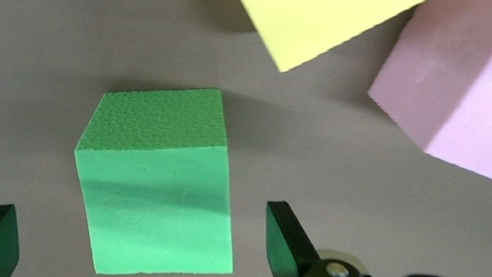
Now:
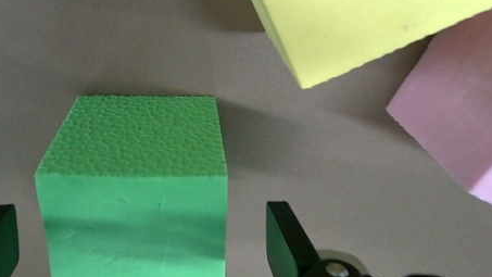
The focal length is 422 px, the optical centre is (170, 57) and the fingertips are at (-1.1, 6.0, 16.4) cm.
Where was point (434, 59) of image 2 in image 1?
[403, 48]
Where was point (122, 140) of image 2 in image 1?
[142, 124]
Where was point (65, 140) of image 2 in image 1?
[96, 126]
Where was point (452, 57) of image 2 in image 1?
[416, 44]
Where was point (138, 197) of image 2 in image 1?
[157, 166]
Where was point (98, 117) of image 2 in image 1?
[122, 108]
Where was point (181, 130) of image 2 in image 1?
[191, 115]
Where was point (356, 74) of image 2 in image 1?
[333, 62]
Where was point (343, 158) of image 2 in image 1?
[334, 137]
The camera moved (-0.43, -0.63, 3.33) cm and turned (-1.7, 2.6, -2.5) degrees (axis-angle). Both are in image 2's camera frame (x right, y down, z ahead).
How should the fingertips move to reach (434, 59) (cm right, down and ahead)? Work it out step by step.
In image 1: (403, 48)
Lens distortion: small
With the camera's turn undone = (403, 48) rotated by (1.7, -2.6, 2.5) degrees = (379, 45)
Disparity in x = 379 - 434 = -55 px
Pixels from centre = 379 - 170 = 209 px
Depth = (focal length * move right - pixels from centre * move ahead) / disparity = (422 * (-0.43) - 209 * 3.33) / (-55) = (-181.46 - 695.97) / (-55) = -877.43 / (-55) = 16.0 cm
Right of the camera ~ 10.2 cm
Down from the camera ~ 0.1 cm
Offset = (right, down, depth) - fingertips = (10.2, 0.1, 16.0) - (-1.1, 6.0, 16.4) = (11.3, -5.9, -0.4) cm
Between the fingers? no
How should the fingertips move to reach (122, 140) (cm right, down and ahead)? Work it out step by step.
In image 1: (142, 124)
Lens distortion: small
With the camera's turn undone = (142, 124) rotated by (1.7, -2.6, 2.5) degrees = (120, 110)
Disparity in y = 110 - 140 = -30 px
Pixels from centre = 110 - 57 = 53 px
Depth = (focal length * move down - pixels from centre * move ahead) / disparity = (422 * (-0.63) - 53 * 3.33) / (-30) = (-265.86 - 176.49) / (-30) = -442.35 / (-30) = 14.7 cm
Right of the camera = (x - centre x) * depth / focal length = (122 - 170) * 14.7 / 422 = -1.7 cm
Down from the camera = (y - centre y) * depth / focal length = (140 - 57) * 14.7 / 422 = 2.9 cm
Offset = (right, down, depth) - fingertips = (-1.7, 2.9, 14.7) - (-1.1, 6.0, 16.4) = (-0.6, -3.1, -1.7) cm
Between the fingers? no
